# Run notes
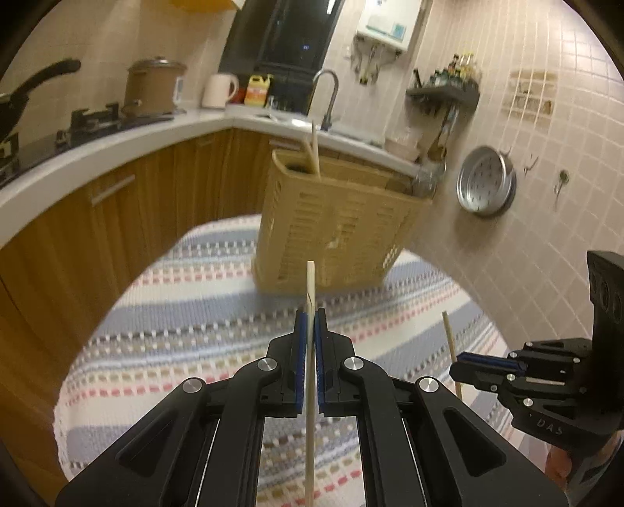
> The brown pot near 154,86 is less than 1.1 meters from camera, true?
Yes
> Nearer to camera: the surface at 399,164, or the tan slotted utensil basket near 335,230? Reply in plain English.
In this photo, of the surface at 399,164 and the tan slotted utensil basket near 335,230, the one closer to the camera is the tan slotted utensil basket near 335,230.
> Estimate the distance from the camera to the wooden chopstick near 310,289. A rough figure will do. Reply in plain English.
From the viewpoint of this photo, the wooden chopstick near 310,289 is 0.14 meters away.
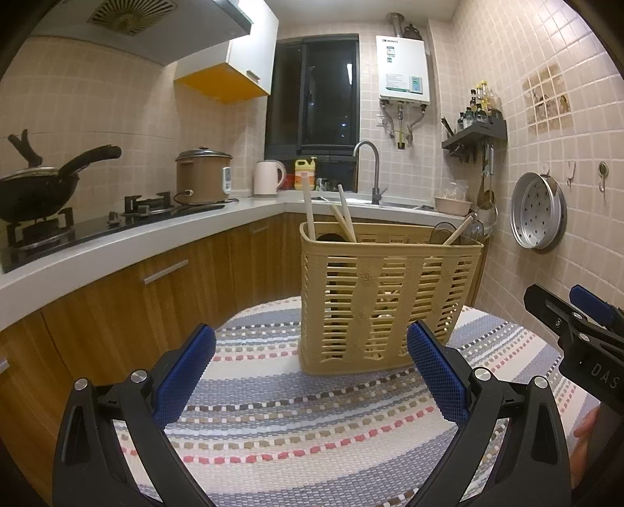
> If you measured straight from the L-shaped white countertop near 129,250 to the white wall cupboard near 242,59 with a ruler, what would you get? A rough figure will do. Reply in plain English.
The white wall cupboard near 242,59 lies at a distance from the L-shaped white countertop near 129,250 of about 1.16 meters.
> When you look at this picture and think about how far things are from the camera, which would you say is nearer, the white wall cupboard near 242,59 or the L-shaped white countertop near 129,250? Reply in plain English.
Checking the white wall cupboard near 242,59 against the L-shaped white countertop near 129,250, the one with less depth is the L-shaped white countertop.
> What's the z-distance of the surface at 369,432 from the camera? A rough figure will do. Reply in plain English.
In this image, the depth of the surface at 369,432 is roughly 0.17 meters.
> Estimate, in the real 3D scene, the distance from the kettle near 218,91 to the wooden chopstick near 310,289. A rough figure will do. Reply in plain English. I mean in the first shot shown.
Taking depth into account, the kettle near 218,91 and the wooden chopstick near 310,289 are 1.50 meters apart.
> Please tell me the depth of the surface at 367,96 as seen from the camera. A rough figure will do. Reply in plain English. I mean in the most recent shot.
The camera is separated from the surface at 367,96 by 1.38 meters.
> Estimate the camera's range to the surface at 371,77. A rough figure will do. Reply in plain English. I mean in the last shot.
The range from the camera to the surface at 371,77 is 1.32 meters.
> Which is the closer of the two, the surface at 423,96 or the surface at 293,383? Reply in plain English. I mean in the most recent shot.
Of the surface at 423,96 and the surface at 293,383, nearest the camera position is the surface at 293,383.
